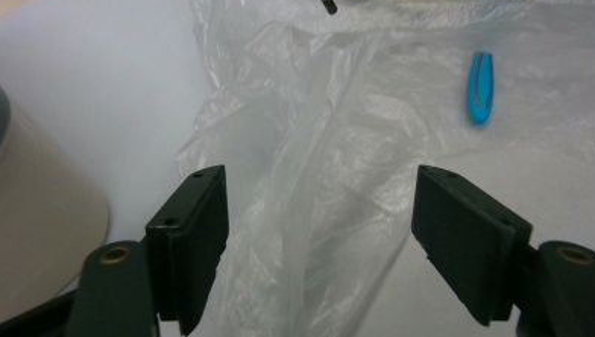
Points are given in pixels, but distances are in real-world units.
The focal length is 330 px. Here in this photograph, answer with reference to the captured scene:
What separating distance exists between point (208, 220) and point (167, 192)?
0.339 feet

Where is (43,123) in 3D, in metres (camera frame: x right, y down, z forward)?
(-0.164, -0.029, 0.209)

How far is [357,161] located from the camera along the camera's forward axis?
0.171 metres

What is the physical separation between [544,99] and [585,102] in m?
0.019

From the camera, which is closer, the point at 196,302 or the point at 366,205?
the point at 196,302

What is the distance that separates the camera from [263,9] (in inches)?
9.51

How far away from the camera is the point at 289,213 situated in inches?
6.35

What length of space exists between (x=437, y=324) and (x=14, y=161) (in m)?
0.165

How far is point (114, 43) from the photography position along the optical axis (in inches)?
9.53

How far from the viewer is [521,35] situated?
0.203 m

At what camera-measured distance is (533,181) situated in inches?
6.17

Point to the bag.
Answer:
[328, 172]

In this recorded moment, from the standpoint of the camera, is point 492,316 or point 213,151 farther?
point 213,151

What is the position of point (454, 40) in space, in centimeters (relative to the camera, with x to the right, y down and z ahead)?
(9.9, -8.1, 20.7)

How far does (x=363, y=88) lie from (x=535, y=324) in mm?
153

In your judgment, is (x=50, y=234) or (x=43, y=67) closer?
(x=50, y=234)

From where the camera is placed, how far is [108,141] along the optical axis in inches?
7.69

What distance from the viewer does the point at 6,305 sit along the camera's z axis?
128 millimetres
